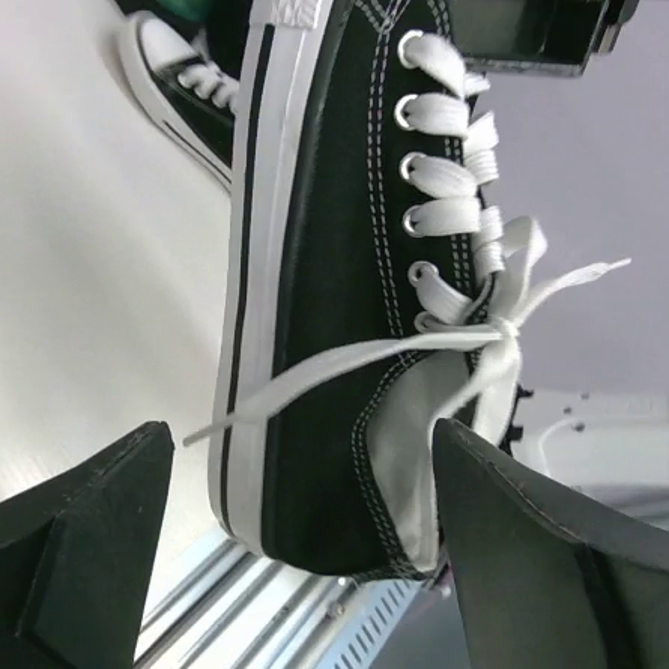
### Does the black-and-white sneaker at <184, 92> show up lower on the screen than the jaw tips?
No.

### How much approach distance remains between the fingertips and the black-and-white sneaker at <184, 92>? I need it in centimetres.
42.2 cm.

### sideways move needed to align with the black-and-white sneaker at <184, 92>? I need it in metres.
0.103 m left.

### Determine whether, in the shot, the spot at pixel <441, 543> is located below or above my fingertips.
Below.

